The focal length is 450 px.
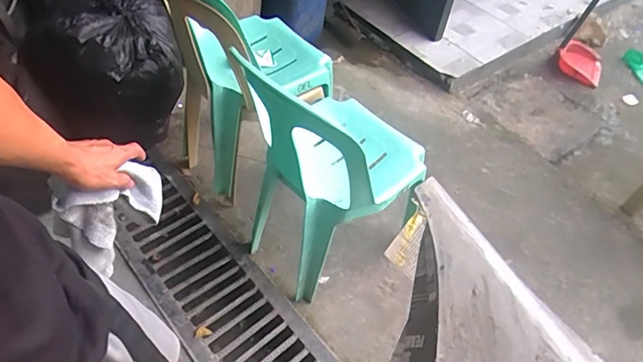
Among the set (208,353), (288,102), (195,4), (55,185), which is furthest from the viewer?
(208,353)

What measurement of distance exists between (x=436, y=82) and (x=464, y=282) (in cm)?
195.4

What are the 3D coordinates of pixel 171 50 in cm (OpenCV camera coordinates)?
(-51.9, -45.0, 155.9)

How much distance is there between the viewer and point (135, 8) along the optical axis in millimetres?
1535

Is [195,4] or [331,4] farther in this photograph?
[331,4]

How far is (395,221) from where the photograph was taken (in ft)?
5.164

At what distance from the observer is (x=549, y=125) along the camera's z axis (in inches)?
86.72

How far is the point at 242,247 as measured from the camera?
1473 mm

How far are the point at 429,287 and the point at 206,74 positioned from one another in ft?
3.347

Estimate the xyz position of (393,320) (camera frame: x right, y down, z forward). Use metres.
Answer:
(0.221, 0.428, 1.394)

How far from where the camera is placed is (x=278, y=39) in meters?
1.469

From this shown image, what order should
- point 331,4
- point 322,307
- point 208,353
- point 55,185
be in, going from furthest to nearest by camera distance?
1. point 331,4
2. point 322,307
3. point 208,353
4. point 55,185

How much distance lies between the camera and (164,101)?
1556mm

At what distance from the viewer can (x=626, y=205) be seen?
6.358ft

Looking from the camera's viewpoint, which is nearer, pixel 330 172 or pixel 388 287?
pixel 330 172

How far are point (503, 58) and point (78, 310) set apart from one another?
8.179ft

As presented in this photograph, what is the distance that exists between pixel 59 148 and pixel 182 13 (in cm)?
64.4

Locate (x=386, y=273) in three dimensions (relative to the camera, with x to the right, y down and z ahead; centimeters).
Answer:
(21.0, 30.1, 147.6)

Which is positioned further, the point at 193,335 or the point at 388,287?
the point at 388,287

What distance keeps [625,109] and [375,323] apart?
75.79 inches

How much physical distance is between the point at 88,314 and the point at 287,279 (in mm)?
1008

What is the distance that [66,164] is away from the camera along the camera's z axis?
57.4cm

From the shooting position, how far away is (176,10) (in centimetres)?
110.2
